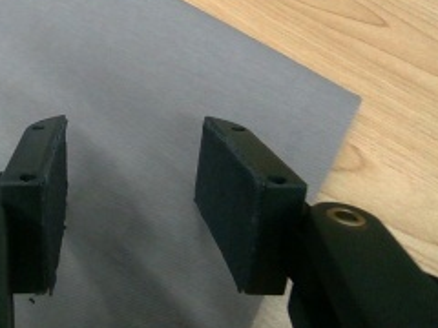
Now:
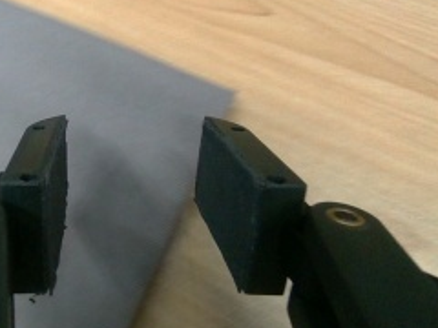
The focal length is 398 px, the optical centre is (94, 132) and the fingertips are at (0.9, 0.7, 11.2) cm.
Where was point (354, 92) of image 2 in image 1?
out of view
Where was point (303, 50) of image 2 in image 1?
[420, 65]
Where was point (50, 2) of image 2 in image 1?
out of view
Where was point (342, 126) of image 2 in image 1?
out of view
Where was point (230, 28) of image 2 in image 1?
[347, 33]
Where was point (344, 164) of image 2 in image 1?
out of view
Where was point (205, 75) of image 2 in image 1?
[322, 75]
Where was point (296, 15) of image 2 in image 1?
[414, 31]
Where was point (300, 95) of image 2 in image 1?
[416, 109]
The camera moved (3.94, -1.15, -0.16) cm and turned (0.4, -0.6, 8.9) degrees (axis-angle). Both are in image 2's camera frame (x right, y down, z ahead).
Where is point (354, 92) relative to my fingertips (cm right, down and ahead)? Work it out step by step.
Match in image 1: out of view, so can't triangulate
Depth ≈ 13.6 cm
Right of the camera = (x - centre x) * depth / focal length = (354 - 94) * 13.6 / 398 = 8.9 cm
Down from the camera = (y - centre y) * depth / focal length = (92 - 132) * 13.6 / 398 = -1.4 cm
Offset = (right, down, depth) - fingertips = (8.9, -1.4, 13.6) - (0.9, 0.7, 11.2) = (8.0, -2.1, 2.4) cm
Would closing now pinch that exact spot? no
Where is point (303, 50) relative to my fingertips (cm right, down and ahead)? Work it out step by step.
Match in image 1: (420, 65)
Lens distortion: small
Without the rotation = (420, 65) rotated by (-0.4, 0.6, -8.9) degrees = (412, 17)
Shift in x = 412 - 303 = 109 px
Pixels from centre = 412 - 94 = 318 px
Depth = (focal length * move right - pixels from centre * move ahead) / shift = (398 * 3.94 - 318 * (-0.16)) / 109 = (1568.12 - (-50.88)) / 109 = 1619 / 109 = 14.9 cm
Right of the camera = (x - centre x) * depth / focal length = (303 - 94) * 14.9 / 398 = 7.8 cm
Down from the camera = (y - centre y) * depth / focal length = (50 - 132) * 14.9 / 398 = -3.1 cm
Offset = (right, down, depth) - fingertips = (7.8, -3.1, 14.9) - (0.9, 0.7, 11.2) = (6.9, -3.8, 3.7) cm
Would closing now pinch that exact spot? no
